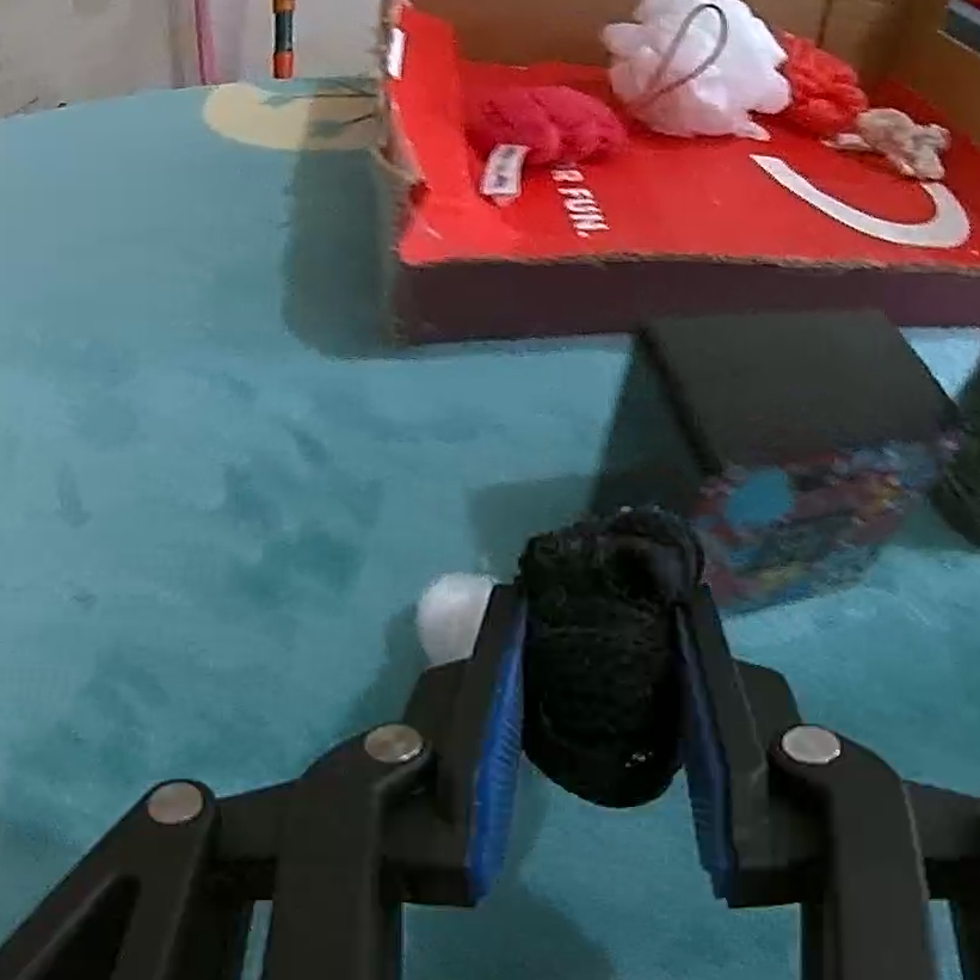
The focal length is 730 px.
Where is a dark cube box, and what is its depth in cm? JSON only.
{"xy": [791, 431], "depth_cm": 13.5}
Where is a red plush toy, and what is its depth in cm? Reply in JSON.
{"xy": [825, 92], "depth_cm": 38.7}
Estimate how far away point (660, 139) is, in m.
0.357
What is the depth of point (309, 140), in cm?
31.9
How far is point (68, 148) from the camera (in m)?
0.298
